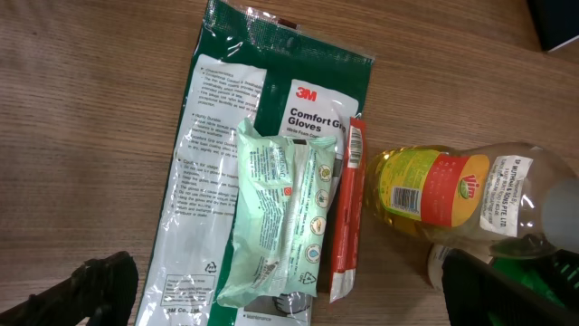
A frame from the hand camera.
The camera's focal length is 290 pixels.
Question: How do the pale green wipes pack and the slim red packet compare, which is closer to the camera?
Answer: The pale green wipes pack is nearer.

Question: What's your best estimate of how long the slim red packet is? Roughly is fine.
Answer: I'd say 6 inches.

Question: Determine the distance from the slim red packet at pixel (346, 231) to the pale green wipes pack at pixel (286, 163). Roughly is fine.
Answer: Looks like 3 inches.

